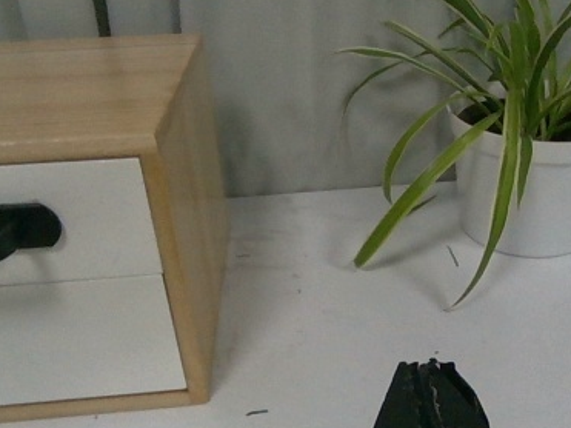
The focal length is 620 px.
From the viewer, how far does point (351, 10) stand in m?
0.627

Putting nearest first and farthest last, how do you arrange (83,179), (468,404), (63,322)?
(468,404) → (83,179) → (63,322)

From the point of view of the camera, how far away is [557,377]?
44.7 centimetres

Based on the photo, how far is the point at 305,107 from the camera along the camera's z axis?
0.682m

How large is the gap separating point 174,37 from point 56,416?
13.25 inches

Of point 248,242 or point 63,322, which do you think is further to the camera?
point 248,242

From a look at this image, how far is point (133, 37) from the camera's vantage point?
580 millimetres

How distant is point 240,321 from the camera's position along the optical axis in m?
0.539

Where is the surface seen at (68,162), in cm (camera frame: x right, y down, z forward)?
(-12.0, -2.8, 35.3)

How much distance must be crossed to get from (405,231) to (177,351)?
0.313 meters

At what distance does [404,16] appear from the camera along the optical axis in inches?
24.91

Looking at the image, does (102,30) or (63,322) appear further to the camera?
(102,30)

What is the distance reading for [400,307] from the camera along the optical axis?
53.9cm

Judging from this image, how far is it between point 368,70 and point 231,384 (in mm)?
368

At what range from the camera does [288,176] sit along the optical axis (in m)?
0.728

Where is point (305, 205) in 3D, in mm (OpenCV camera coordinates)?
(24, -10, 718)

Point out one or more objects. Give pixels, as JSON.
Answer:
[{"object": "cabinet", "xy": [20, 91]}]

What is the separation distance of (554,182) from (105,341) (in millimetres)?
398
